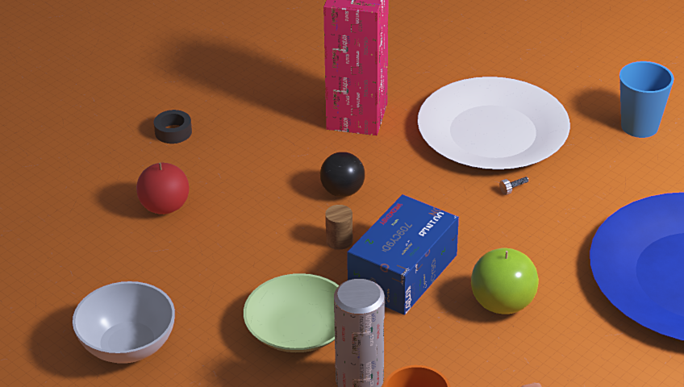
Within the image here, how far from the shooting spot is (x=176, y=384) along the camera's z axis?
172.9cm

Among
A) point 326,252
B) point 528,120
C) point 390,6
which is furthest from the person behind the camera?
point 390,6

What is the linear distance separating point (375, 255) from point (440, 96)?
380 mm

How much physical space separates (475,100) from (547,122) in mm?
106

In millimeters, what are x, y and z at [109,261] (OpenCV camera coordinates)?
(-280, 82, 1884)

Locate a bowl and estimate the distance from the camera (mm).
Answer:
(124, 321), 1798 mm

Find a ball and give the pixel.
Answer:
[342,174]

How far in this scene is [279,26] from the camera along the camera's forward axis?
226.7cm

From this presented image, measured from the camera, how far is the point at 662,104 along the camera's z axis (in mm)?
2022

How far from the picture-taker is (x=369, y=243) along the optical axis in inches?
71.27

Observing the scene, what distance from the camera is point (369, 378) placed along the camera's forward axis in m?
1.69

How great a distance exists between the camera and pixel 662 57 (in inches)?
86.43

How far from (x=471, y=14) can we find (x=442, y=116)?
0.26 metres

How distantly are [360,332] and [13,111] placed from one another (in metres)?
0.71

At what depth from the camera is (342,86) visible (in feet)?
6.65

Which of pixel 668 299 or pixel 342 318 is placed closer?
pixel 342 318

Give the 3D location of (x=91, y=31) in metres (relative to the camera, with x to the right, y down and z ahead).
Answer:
(-0.362, -0.234, 2.262)

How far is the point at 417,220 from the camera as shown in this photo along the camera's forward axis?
1840 mm

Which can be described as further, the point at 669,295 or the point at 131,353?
the point at 669,295
